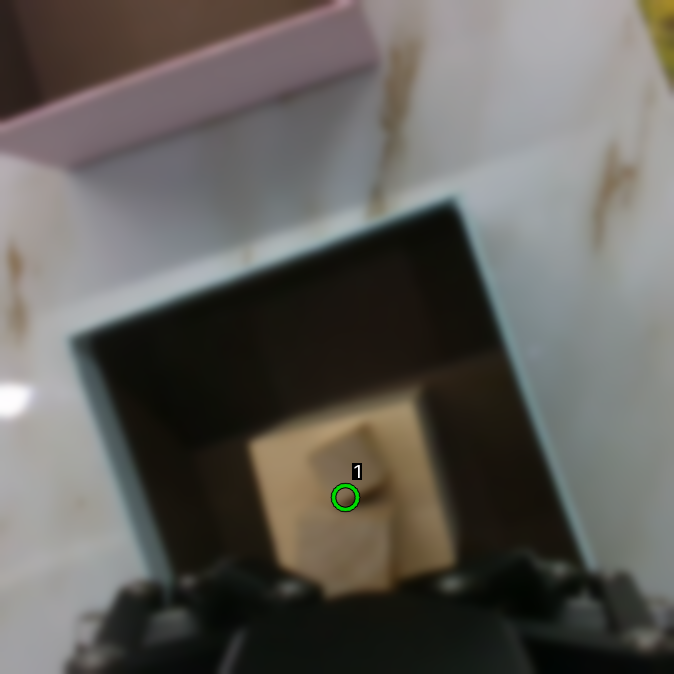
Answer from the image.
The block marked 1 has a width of 2.3 cm.
